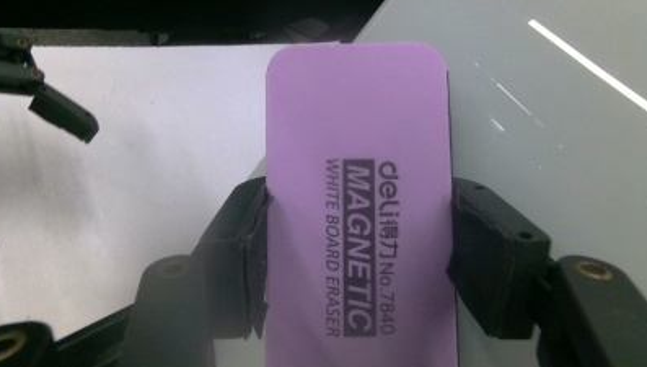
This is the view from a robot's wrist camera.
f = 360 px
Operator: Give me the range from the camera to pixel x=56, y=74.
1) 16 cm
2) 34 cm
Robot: 2
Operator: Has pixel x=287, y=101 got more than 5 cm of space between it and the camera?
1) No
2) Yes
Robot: 2
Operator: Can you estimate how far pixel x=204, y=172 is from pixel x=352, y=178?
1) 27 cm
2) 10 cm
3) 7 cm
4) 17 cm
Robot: 1
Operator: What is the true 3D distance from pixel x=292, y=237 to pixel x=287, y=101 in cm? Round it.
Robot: 3 cm.
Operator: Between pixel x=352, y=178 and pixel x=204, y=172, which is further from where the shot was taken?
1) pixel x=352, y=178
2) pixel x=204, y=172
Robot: 2
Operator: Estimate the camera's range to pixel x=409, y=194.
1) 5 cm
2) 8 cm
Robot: 2
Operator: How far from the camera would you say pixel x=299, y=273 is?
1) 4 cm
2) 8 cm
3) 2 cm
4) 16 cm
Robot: 2
